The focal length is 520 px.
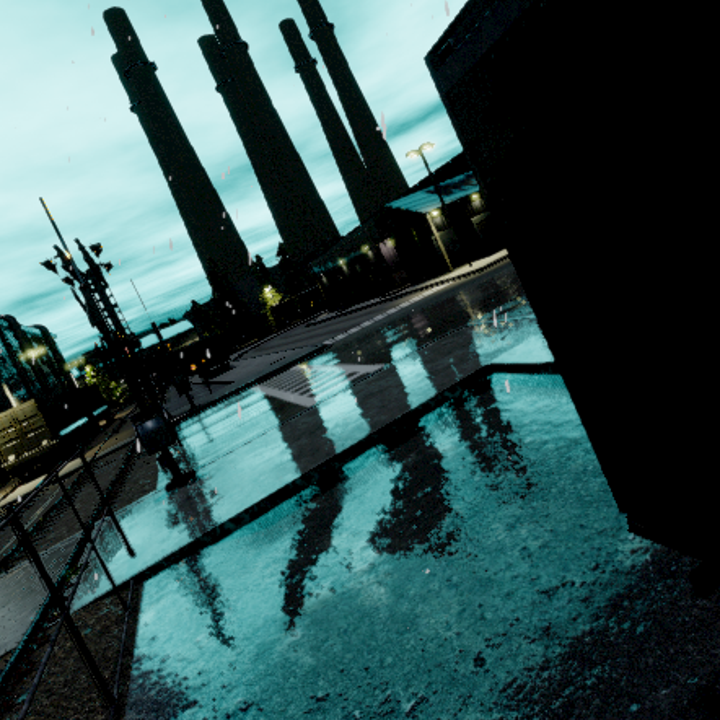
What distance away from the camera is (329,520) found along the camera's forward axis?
8092 millimetres

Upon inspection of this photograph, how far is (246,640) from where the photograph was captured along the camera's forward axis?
564 centimetres

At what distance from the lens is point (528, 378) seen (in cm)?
1000

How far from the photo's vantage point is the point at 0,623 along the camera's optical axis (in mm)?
9339

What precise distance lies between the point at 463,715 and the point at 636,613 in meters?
1.45

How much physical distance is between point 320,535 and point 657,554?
454cm

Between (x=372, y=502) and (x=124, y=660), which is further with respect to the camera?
(x=372, y=502)

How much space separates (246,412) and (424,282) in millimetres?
28866

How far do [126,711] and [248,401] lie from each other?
1899cm

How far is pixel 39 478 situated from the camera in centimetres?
3075

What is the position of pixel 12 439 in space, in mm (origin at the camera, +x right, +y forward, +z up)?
(-19441, 31720, -4294)

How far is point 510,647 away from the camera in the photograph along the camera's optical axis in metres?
4.25

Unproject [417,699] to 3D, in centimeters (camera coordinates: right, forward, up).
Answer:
(46, 425, -257)

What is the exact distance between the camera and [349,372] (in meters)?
19.2

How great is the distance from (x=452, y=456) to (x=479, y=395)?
2.56 m

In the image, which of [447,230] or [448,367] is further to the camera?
[447,230]

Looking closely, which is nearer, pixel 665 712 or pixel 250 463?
pixel 665 712

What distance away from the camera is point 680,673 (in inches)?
133

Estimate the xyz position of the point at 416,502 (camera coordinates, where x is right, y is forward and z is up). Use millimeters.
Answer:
(801, 7365, -1936)

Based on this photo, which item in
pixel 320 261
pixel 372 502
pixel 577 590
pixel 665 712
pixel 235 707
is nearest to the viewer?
pixel 665 712

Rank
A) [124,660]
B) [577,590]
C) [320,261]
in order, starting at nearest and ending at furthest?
[577,590] → [124,660] → [320,261]

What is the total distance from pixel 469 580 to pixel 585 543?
1.16 meters

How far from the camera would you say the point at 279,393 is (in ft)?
72.8
